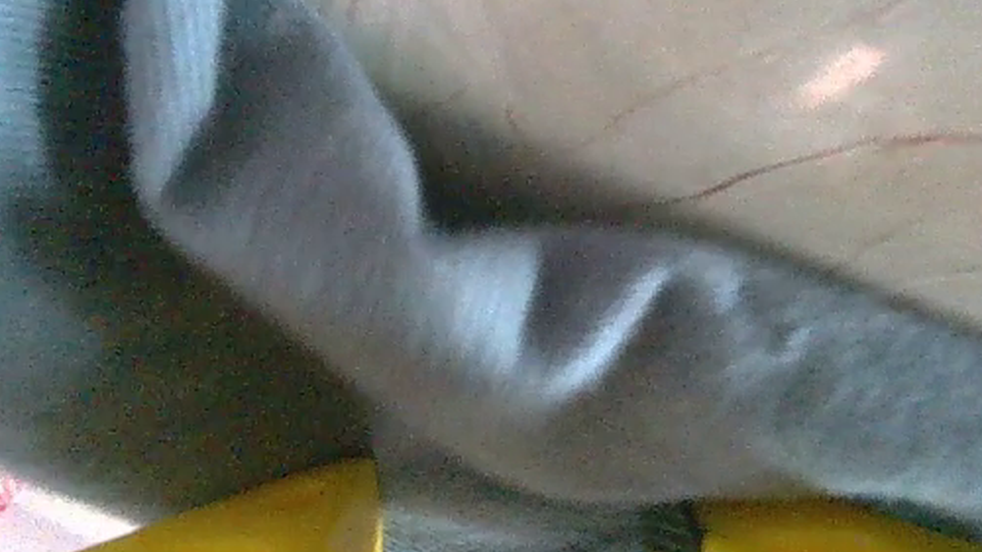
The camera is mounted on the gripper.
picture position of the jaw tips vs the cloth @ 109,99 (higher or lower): lower
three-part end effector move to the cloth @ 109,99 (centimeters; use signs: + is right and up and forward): -3.4, 5.1, -0.6
